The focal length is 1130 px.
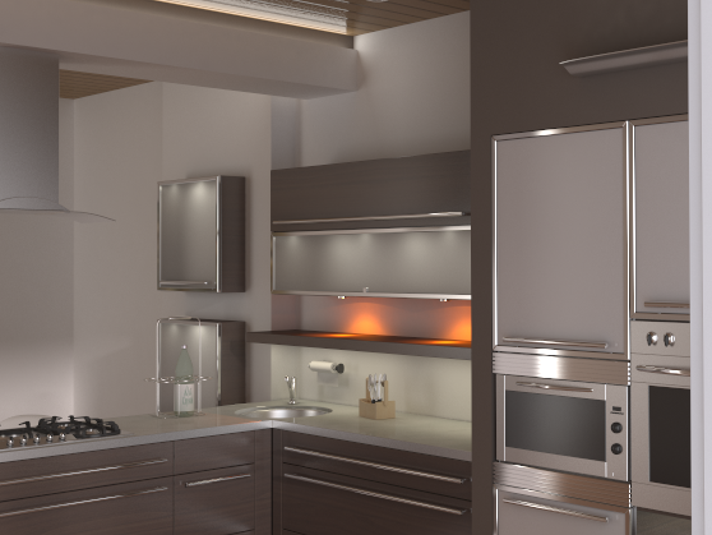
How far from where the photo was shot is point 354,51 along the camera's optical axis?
5.47 metres

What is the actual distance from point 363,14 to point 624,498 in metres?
2.51

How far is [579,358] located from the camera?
12.2 feet

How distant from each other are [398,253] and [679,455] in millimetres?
1745

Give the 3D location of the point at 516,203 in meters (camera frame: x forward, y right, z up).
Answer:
(3.91, 0.56, 0.22)

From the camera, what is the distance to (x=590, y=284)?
3662 mm

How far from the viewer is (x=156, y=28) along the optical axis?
4789mm

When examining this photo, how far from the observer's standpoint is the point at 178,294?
6458 millimetres

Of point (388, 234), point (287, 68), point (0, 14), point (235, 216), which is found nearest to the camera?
point (0, 14)

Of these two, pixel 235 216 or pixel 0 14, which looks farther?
pixel 235 216

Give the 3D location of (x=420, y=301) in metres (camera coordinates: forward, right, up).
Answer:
(5.15, 0.29, -0.16)

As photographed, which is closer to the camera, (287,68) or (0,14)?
(0,14)

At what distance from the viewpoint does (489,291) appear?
4.00 meters

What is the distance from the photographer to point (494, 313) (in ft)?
13.1

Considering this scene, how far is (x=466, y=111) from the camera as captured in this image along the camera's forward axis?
4.92 meters

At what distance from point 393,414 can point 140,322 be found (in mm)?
2512

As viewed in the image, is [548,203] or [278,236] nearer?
[548,203]

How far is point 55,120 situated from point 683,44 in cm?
253

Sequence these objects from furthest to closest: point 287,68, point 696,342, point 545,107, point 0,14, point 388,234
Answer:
point 287,68
point 388,234
point 0,14
point 545,107
point 696,342

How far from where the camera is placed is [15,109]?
4489mm

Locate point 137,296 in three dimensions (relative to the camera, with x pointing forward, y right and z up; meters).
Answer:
(7.11, -1.34, -0.18)

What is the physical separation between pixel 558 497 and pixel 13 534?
6.65 ft

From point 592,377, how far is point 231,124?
2998 mm
